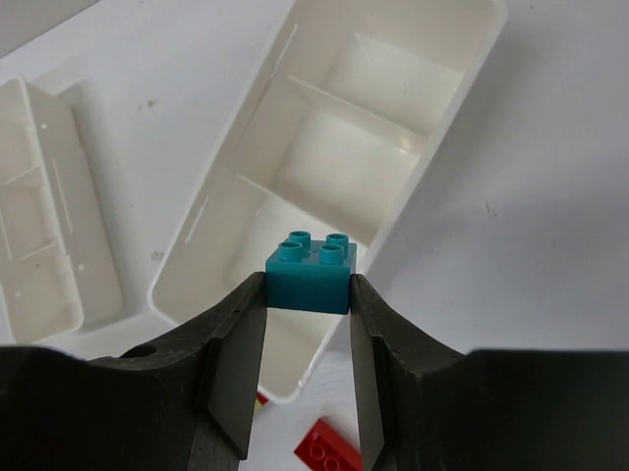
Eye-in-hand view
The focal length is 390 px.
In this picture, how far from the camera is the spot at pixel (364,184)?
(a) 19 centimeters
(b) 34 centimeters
b
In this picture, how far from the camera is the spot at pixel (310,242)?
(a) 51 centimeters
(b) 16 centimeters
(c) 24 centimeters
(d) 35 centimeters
b
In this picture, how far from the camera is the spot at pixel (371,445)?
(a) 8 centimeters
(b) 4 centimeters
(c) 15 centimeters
a
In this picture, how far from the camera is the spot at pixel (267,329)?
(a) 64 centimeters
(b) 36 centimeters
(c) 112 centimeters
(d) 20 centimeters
b
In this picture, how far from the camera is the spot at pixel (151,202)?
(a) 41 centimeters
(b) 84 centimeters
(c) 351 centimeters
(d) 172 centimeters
a
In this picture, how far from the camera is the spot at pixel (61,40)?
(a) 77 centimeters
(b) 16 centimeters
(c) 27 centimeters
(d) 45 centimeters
d
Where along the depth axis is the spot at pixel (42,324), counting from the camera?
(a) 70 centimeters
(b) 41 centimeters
b
